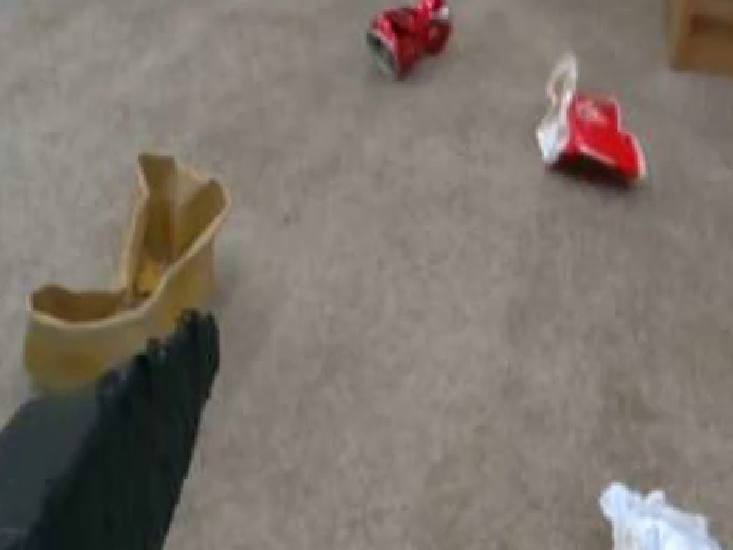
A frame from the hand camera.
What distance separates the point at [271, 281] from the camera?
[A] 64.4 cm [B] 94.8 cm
A
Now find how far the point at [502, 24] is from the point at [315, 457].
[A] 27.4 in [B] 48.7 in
A
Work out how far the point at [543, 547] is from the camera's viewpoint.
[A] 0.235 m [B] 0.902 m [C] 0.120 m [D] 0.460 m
D
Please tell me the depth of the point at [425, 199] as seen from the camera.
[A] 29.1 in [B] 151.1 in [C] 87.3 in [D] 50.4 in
A
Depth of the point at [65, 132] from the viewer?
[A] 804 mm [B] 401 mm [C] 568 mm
A
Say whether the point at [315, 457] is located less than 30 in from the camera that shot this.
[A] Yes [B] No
A
